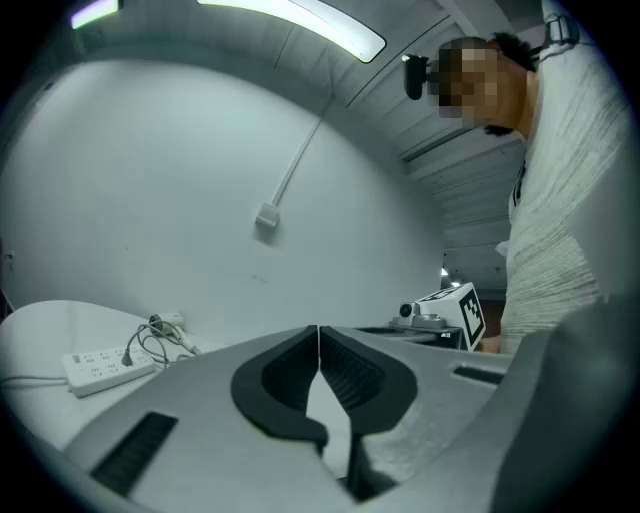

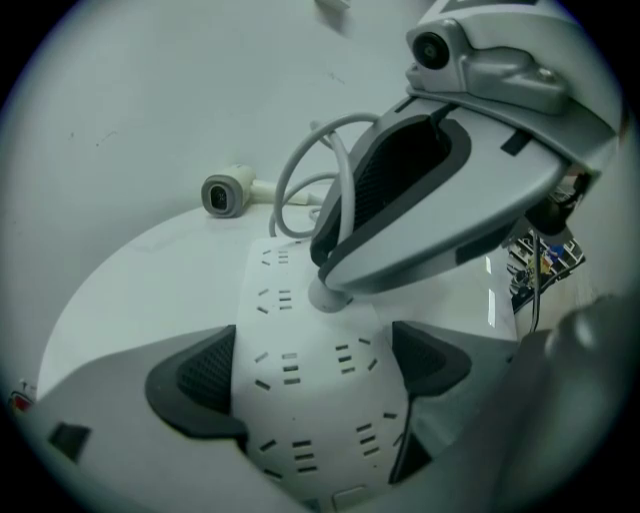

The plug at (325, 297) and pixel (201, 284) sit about 12.6 cm from each other.
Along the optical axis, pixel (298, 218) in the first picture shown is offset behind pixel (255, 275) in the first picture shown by 12.2 cm.
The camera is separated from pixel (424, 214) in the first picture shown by 149.5 cm.
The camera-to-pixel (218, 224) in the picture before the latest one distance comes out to 55.6 cm.
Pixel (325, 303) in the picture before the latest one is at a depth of 77.2 cm.
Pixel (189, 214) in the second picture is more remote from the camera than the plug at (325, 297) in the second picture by 14.0 cm.
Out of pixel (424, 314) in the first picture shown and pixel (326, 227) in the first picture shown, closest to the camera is pixel (424, 314) in the first picture shown.
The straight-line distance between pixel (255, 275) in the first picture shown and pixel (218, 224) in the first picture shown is 26.5 cm.
